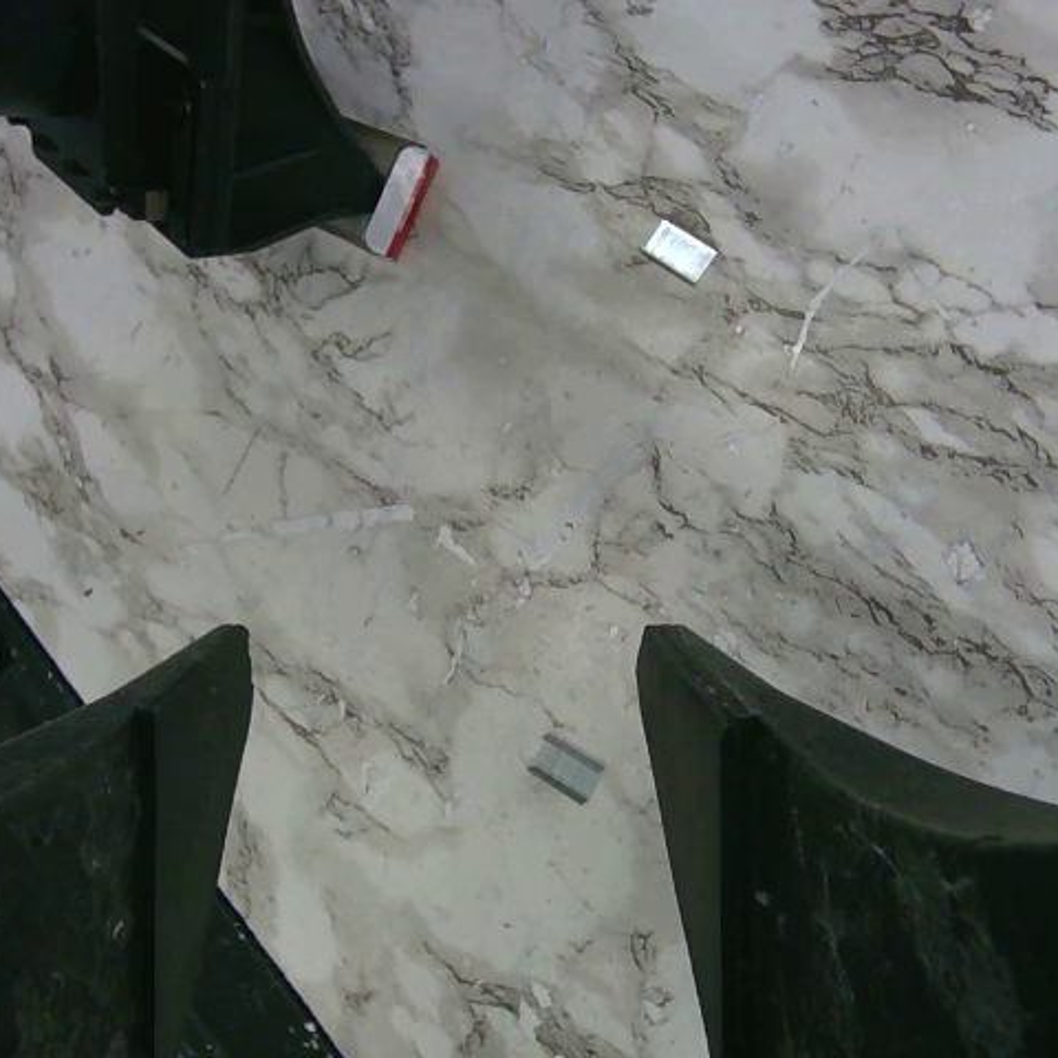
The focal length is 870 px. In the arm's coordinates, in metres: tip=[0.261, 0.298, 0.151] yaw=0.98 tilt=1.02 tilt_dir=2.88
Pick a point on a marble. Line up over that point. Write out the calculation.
Marble: at (924, 523)
Where the gripper would land: (653, 613)
Offset right in the image ≈ 0.077 m
Offset up in the image ≈ 0.027 m
Image right, in the arm's axes = (cos(yaw), sin(yaw)) = (cos(0.98), sin(0.98)) = (0.557, 0.830)
Image up, in the arm's axes = (-sin(yaw), cos(yaw)) = (-0.830, 0.557)
Move = offset right · image right + offset up · image up = 0.077 · (0.557, 0.830) + 0.027 · (-0.830, 0.557) = (0.020, 0.079) m
Target = tip + move = (0.261, 0.298) + (0.020, 0.079) = (0.281, 0.377) m
Distance to move = √(0.020² + 0.079²) = 0.081 m
Already lined up (within 0.02 m)? 0.081 ≥ 0.02, so no
